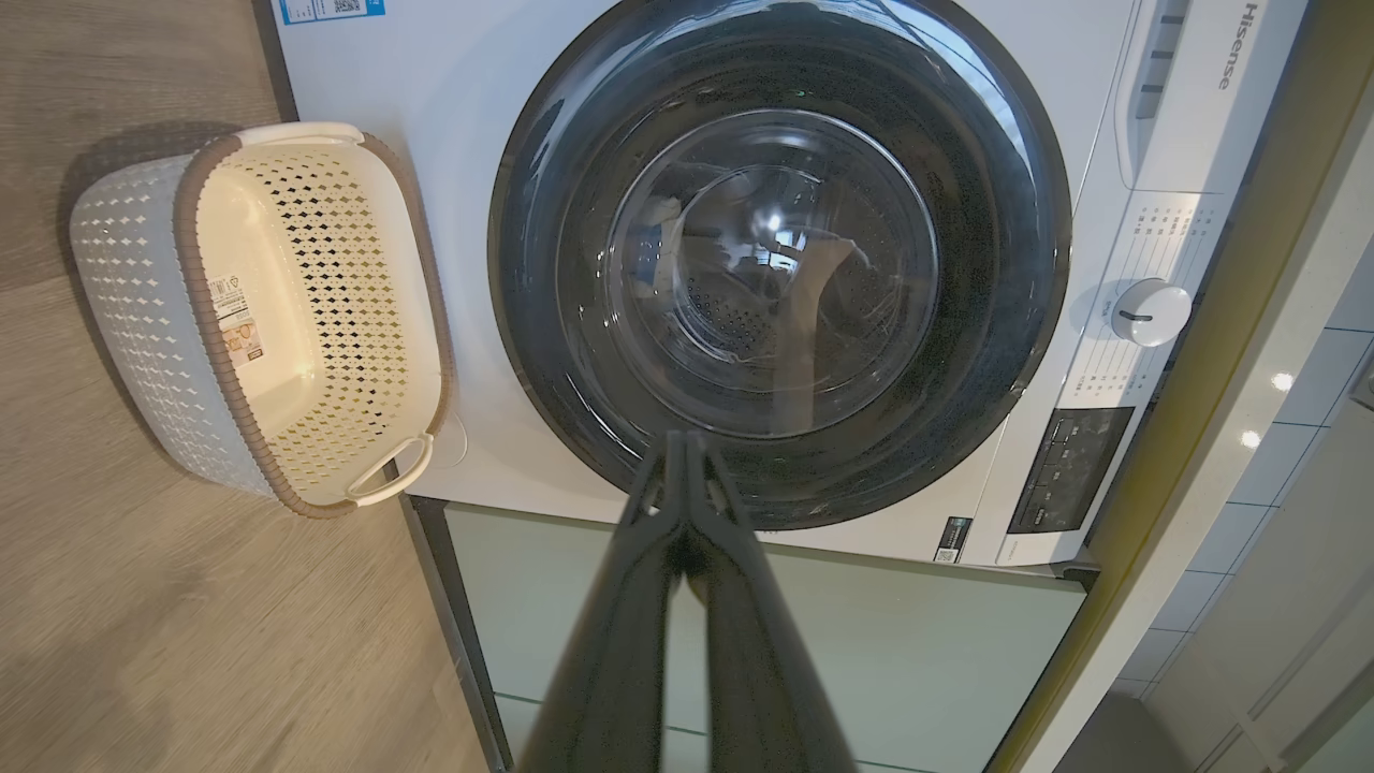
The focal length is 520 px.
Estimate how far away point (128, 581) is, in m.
0.379
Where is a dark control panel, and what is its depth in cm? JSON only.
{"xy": [1072, 466], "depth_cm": 48.0}
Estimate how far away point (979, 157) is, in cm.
37.0
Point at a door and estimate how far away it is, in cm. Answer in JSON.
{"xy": [999, 214], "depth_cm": 38.0}
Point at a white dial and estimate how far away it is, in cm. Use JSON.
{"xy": [1152, 311], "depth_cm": 40.4}
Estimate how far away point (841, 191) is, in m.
0.433
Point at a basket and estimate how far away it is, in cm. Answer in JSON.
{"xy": [140, 279], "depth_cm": 31.4}
